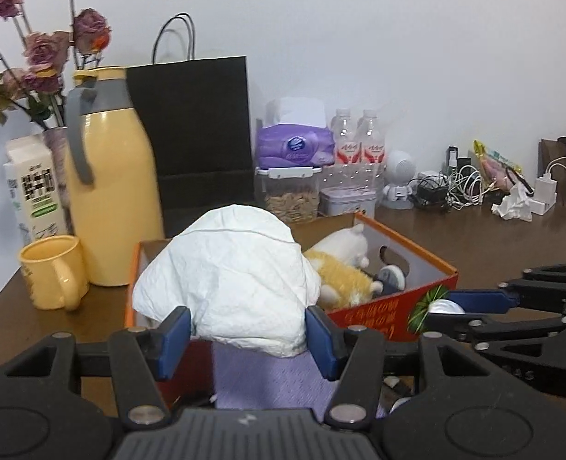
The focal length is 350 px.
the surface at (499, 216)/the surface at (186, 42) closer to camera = The surface at (186, 42).
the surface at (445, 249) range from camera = 56.4 centimetres.
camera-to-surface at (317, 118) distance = 63.6 centimetres.
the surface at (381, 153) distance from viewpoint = 73.7 centimetres.
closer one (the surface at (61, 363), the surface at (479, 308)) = The surface at (61, 363).
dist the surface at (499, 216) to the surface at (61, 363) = 87.6 centimetres.
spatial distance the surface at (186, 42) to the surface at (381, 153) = 47.6 centimetres.
